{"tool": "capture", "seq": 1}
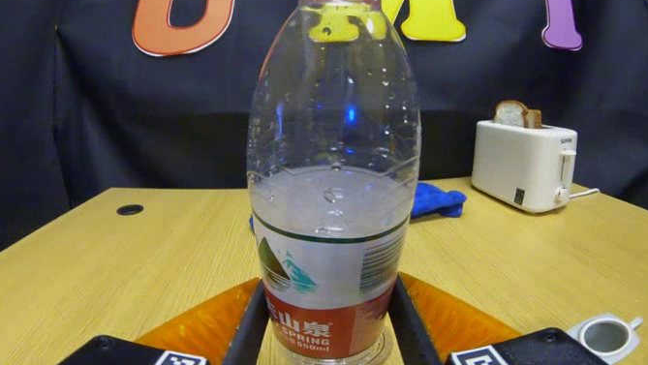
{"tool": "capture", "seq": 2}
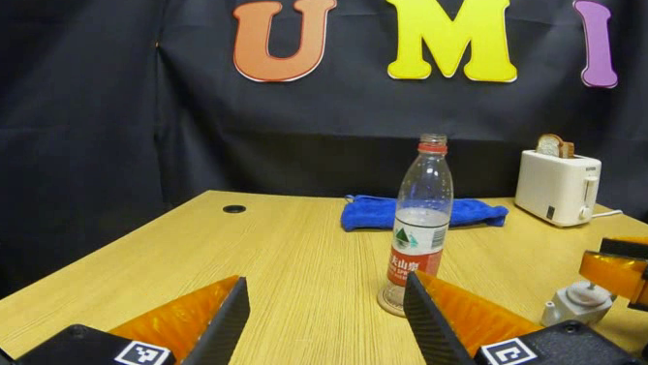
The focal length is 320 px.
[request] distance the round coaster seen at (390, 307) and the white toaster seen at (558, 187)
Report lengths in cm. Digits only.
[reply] 45.2
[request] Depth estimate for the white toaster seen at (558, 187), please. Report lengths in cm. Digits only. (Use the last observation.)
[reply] 49.2
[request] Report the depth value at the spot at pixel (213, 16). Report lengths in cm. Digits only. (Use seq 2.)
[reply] 73.1
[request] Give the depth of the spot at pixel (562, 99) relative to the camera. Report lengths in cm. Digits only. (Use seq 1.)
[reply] 57.9
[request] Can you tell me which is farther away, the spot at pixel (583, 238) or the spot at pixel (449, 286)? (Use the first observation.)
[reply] spot at pixel (583, 238)
